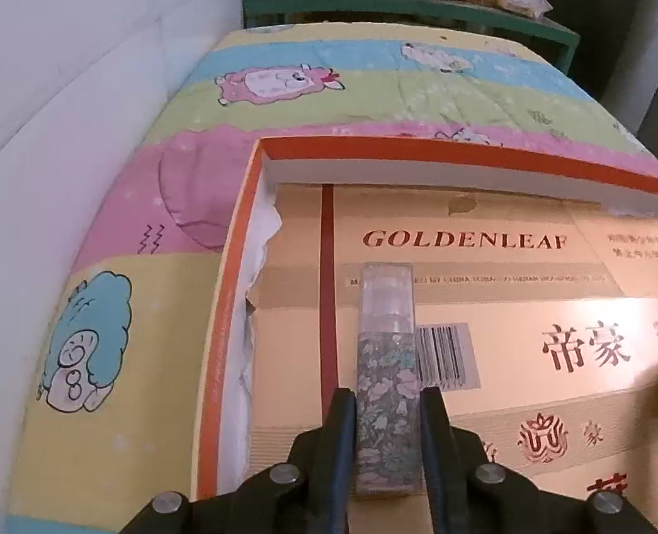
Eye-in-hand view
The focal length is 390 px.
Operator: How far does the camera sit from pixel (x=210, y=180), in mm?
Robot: 225
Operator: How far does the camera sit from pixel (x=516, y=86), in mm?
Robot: 363
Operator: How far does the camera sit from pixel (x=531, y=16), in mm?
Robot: 719
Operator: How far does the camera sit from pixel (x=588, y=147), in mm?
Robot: 277
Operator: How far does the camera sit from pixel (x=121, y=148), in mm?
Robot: 260
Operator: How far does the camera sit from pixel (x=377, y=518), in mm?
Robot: 104
